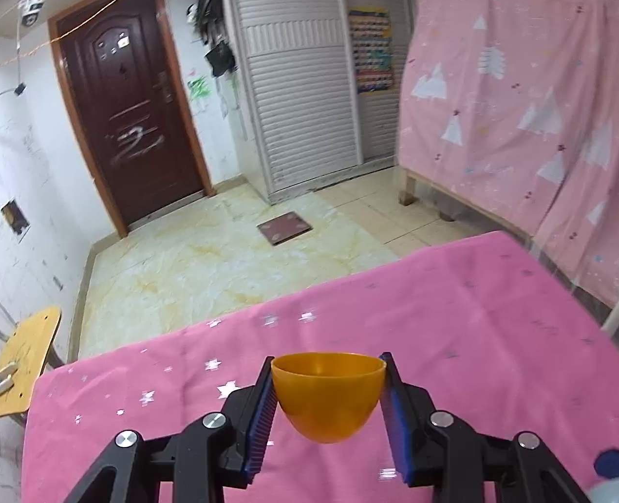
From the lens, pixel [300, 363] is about 12.0 cm away.
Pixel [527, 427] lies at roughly 13.3 cm from the camera.
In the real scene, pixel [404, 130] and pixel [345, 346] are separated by 160.0 cm, point to point.
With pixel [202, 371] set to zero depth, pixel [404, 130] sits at 131.8 cm.
